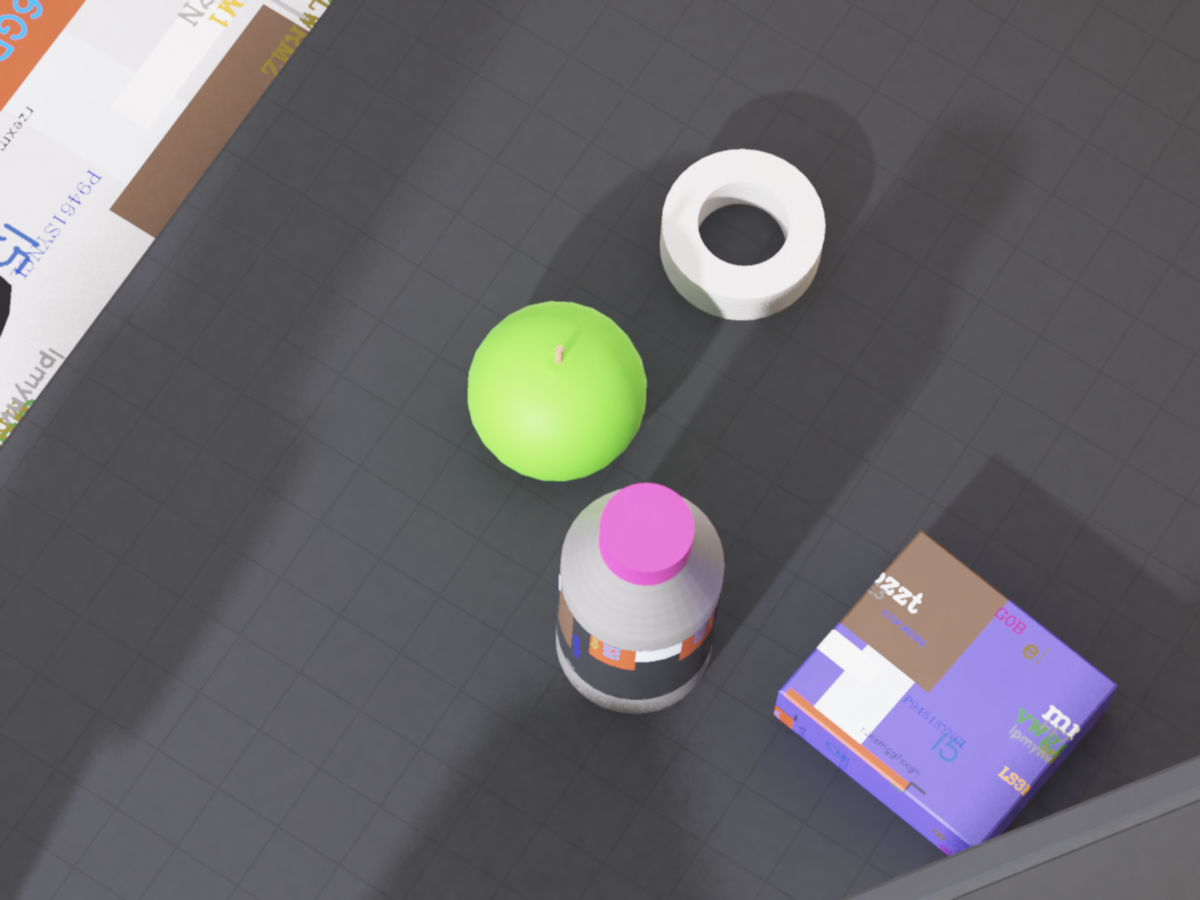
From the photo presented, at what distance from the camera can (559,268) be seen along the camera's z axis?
166.6 cm

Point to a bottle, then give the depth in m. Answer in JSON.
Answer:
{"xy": [638, 598], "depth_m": 1.527}

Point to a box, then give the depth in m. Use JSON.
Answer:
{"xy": [944, 698], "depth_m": 1.586}

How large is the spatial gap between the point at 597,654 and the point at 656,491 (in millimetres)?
71

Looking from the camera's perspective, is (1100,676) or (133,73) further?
(133,73)

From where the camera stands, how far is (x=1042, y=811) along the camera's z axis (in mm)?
1601

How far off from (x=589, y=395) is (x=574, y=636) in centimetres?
8.3

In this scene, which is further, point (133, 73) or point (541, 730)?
point (133, 73)

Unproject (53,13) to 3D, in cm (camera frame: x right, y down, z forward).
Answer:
(-27.6, -22.0, 242.0)

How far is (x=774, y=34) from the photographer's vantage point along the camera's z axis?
1.701 metres

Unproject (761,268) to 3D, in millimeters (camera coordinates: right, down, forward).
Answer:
(56, -62, 1648)

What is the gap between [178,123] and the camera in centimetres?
240.0

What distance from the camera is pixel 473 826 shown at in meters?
1.593

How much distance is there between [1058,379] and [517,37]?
22.7 cm

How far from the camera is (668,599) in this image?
152.9cm

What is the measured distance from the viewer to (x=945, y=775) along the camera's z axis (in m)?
1.576

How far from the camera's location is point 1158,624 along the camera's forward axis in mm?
1626

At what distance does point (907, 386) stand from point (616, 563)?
18.3 cm
